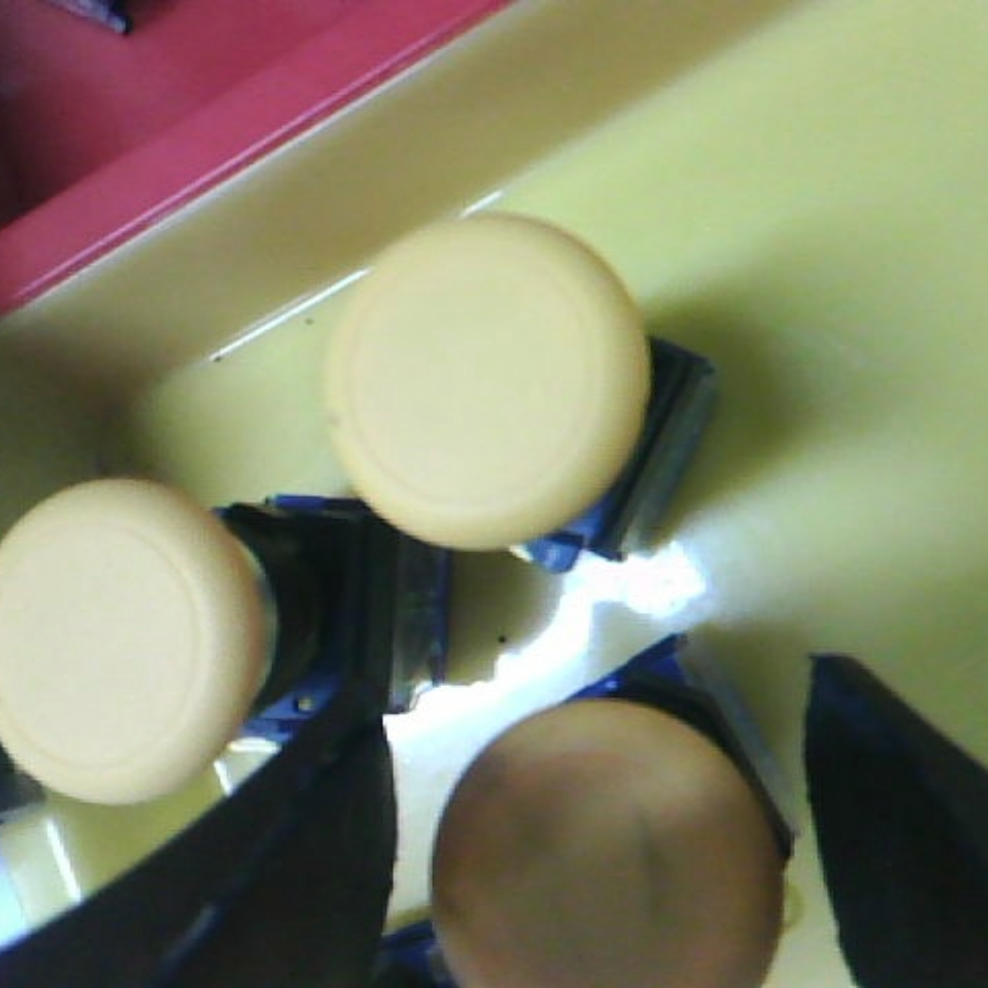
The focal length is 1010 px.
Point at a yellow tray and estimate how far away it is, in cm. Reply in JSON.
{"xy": [945, 231], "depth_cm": 17.7}
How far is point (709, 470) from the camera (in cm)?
18.3
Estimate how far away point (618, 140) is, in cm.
19.2
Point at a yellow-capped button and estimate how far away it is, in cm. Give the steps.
Location: (486, 375)
Opposite edges: (409, 533), (566, 234)
Span in pixels = sqrt((566 - 409)^2 + (533 - 234)^2) = 338 px
Real span: about 3.8 cm
Distance = focal length * real span / span in pixels = 1010 * 3.8 / 338 = 11.4 cm
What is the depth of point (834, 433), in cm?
17.8
